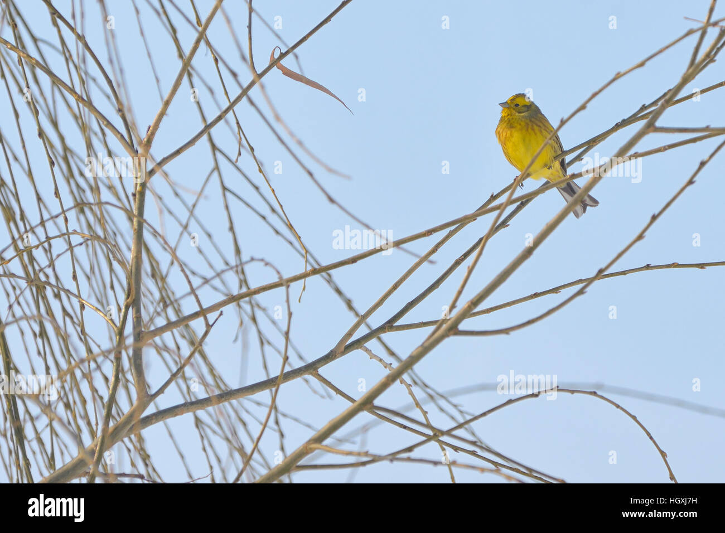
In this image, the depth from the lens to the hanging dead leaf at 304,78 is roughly 103.6 cm.
